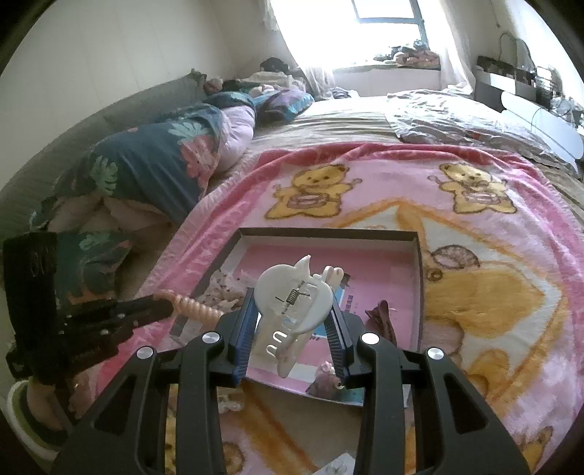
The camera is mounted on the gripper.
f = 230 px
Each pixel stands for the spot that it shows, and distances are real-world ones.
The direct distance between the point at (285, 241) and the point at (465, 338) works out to 30.6 centimetres.
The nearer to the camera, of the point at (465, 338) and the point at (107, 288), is the point at (465, 338).
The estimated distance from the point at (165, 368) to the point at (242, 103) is 114.1 centimetres.
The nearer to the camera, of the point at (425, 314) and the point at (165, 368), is the point at (165, 368).
